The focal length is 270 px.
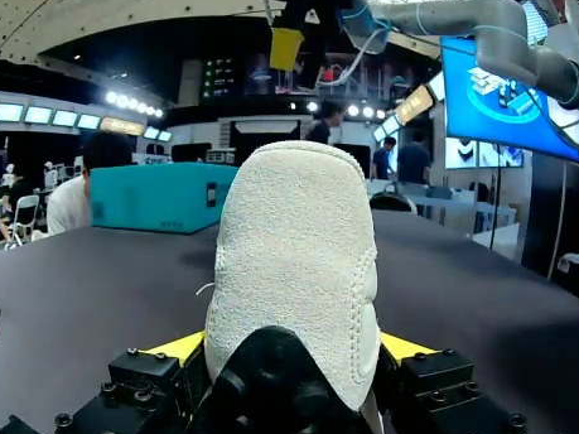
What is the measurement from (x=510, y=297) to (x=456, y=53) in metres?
1.59

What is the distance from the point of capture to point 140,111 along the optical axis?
5439 mm

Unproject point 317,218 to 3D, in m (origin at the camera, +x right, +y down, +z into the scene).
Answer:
(0.009, 0.001, 0.085)

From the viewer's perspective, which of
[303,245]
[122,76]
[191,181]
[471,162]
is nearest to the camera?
[303,245]

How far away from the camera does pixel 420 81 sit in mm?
4920

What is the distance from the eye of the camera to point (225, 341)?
0.236 feet

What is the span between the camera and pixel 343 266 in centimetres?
7.9

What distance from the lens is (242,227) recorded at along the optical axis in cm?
8.6

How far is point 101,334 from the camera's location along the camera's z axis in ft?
0.50

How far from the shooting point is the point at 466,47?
41.91 inches

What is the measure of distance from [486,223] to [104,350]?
10.665 feet

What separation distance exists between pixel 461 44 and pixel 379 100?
4.58 m

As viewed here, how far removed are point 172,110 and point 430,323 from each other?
21.719 feet

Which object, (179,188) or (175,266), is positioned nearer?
(175,266)

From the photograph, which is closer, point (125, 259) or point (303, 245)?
point (303, 245)

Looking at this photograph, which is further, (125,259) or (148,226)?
(148,226)

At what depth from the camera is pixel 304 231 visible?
0.274 feet

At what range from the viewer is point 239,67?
5.30 meters

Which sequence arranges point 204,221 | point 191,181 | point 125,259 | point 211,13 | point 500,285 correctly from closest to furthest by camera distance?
point 500,285
point 125,259
point 191,181
point 204,221
point 211,13

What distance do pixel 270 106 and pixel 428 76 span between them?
3.67m

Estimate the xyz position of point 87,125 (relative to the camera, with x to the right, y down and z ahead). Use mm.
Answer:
(-4800, -2271, 4756)

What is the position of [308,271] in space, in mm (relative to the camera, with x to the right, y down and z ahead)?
(6, 16, 77)

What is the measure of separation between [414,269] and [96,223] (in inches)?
26.51
